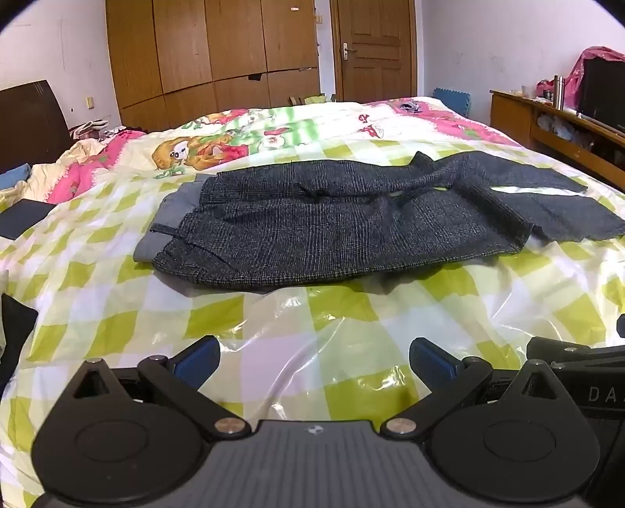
The distance from the camera to the panelled wooden door at 373,47 is 217.2 centimetres.
The wooden wardrobe at 211,51 has a depth from the camera of 160.9 centimetres.
Pixel 200,103 has a depth from the camera of 184.3 centimetres.
In camera coordinates, pixel 488,407 has a depth of 6.0 centimetres.
The wide bed at 117,297 appears at a camera distance of 26.2 centimetres.
The distance separating the wide bed at 117,297 and the panelled wooden door at 373,47 is roughly 299.9 centimetres.
Given pixel 559,215 and pixel 249,333, the farther one from the lens is pixel 559,215.
